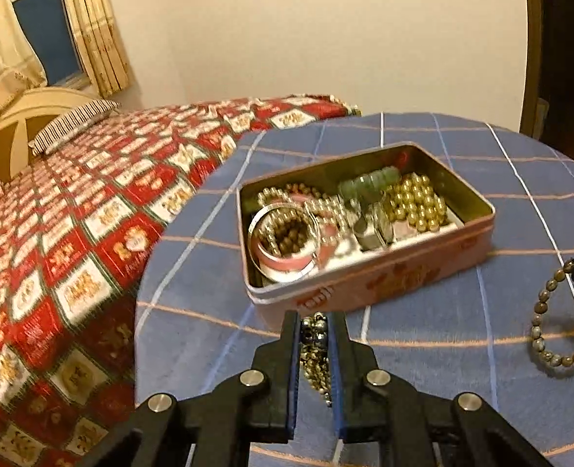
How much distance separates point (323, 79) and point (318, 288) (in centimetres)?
162.6

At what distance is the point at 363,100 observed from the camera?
1478 millimetres

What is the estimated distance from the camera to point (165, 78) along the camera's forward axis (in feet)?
7.09

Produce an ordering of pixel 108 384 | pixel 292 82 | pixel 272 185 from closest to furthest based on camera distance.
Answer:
pixel 272 185 < pixel 108 384 < pixel 292 82

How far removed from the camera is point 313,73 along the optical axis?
5.062 ft

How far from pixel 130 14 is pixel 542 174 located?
269.0 centimetres

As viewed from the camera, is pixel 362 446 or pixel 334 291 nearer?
pixel 362 446

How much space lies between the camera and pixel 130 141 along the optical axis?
0.81m

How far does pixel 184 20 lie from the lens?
5.844 feet

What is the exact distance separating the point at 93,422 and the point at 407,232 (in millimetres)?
514

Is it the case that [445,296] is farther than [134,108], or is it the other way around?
[134,108]

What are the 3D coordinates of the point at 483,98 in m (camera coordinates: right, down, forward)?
(0.884, -0.634, 1.059)

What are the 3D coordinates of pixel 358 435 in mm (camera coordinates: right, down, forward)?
(17, 51, 62)

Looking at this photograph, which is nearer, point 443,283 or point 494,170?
point 443,283

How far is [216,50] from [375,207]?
6.950 feet

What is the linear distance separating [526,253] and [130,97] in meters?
2.56

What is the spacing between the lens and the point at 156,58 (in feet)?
6.63

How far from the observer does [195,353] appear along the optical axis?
0.667ft

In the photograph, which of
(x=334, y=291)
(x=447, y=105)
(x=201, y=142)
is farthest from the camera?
(x=447, y=105)

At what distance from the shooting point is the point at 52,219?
0.49m

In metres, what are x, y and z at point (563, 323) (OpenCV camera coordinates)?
(0.209, 0.068, 0.147)

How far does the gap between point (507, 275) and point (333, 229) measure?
0.16 m

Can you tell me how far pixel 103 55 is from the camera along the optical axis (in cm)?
157.7
